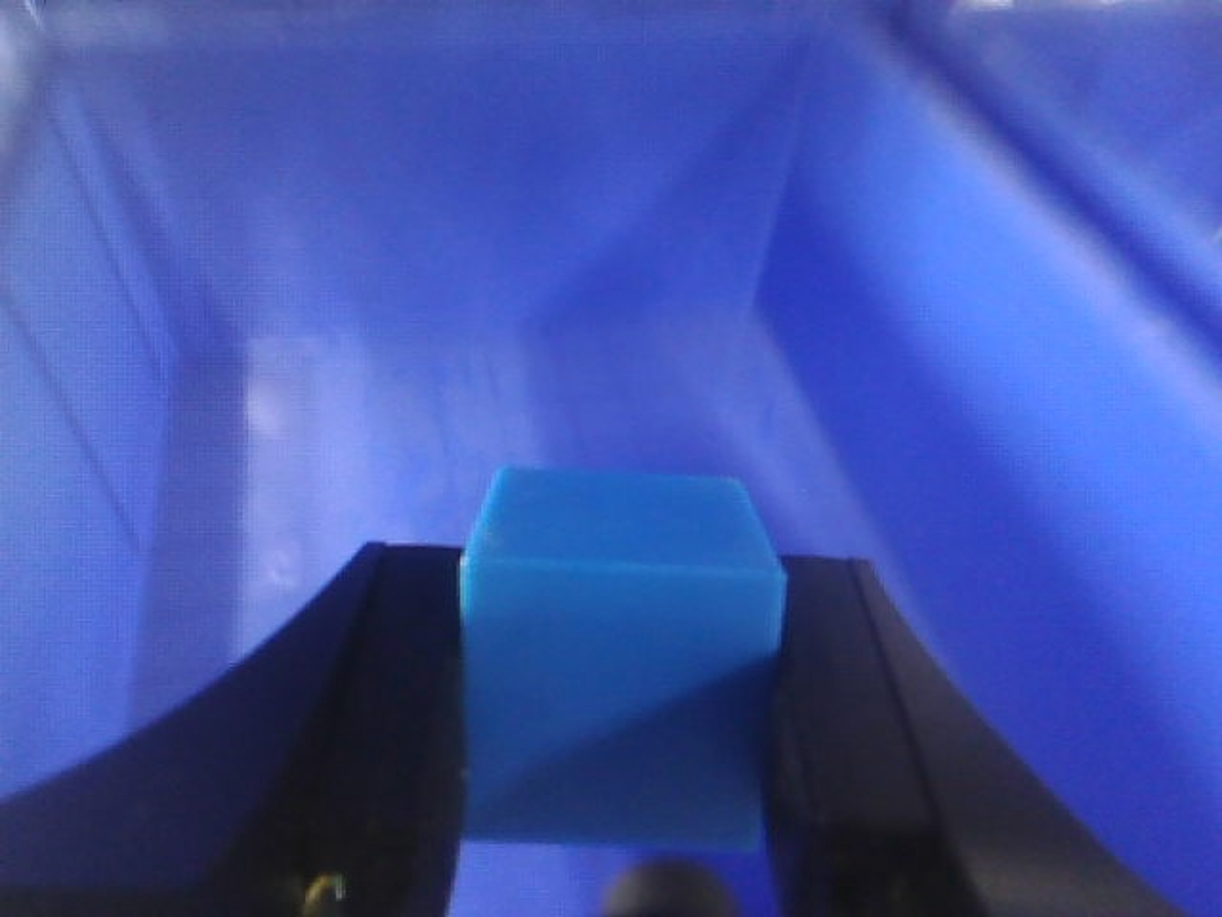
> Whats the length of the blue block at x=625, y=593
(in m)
0.044 metres
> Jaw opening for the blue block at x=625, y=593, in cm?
3.1 centimetres
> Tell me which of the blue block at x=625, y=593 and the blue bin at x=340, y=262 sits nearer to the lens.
the blue block
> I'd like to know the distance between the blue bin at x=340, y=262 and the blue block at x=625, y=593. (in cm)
38.4 centimetres
